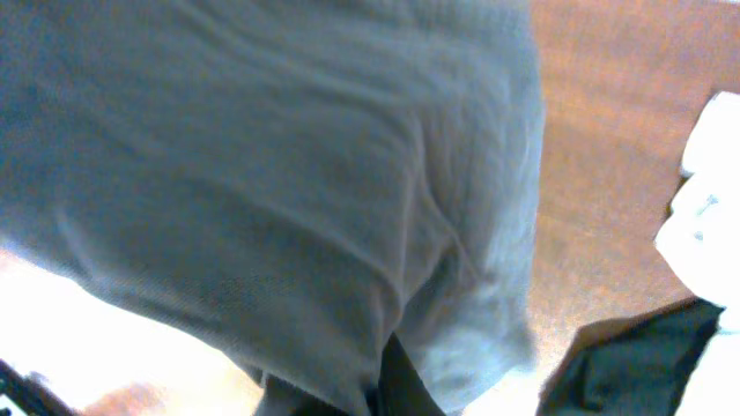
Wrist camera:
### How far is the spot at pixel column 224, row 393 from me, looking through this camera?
roughly 17.2 inches

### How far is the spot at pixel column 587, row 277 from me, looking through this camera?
roughly 13.3 inches

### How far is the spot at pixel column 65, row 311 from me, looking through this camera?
roughly 20.6 inches

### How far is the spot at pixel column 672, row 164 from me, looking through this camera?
roughly 12.8 inches

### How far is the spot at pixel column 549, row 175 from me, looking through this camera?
roughly 13.9 inches

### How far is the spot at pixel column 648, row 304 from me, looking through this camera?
roughly 12.7 inches

